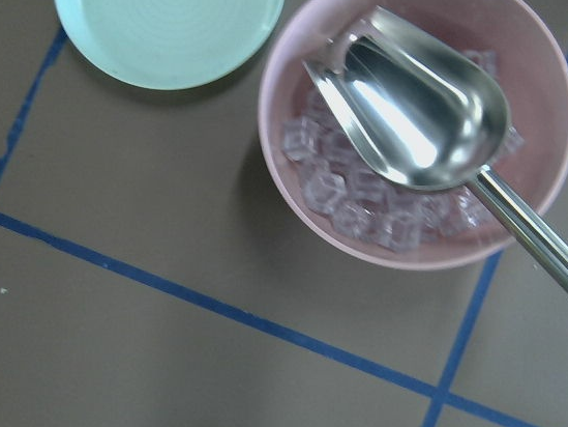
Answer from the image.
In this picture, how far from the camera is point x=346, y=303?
Approximately 38.5 cm.
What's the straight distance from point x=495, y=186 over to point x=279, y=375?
It comes to 22.0 cm.
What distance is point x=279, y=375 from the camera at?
Approximately 38.2 cm.
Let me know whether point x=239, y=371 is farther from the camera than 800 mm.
no
